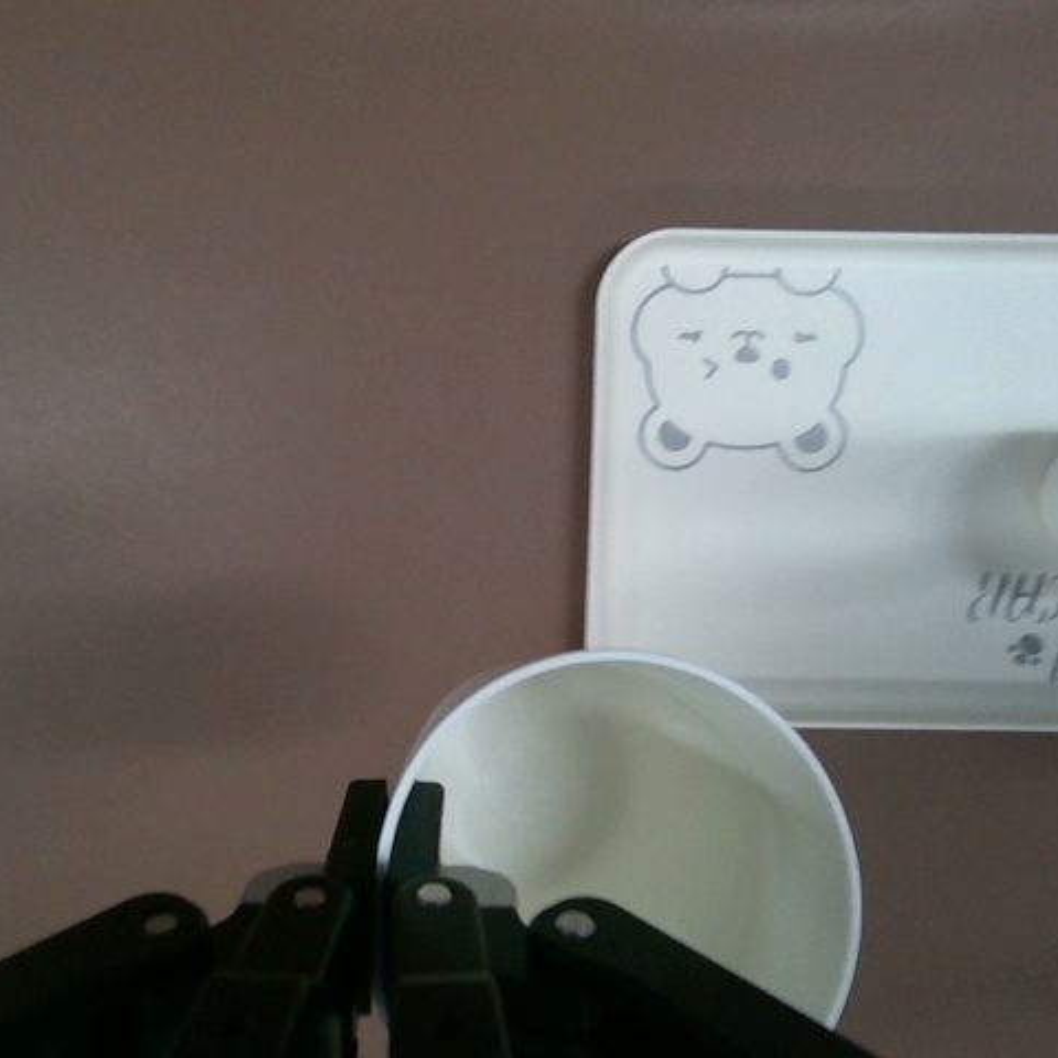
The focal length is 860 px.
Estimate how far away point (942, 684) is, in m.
0.397
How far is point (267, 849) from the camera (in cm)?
41.3
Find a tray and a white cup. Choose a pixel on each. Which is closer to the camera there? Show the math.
Tray: at (838, 413), depth ≈ 38.4 cm
White cup: at (622, 776), depth ≈ 20.2 cm
Depths: 20.2 < 38.4
Closer: white cup
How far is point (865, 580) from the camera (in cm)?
39.2
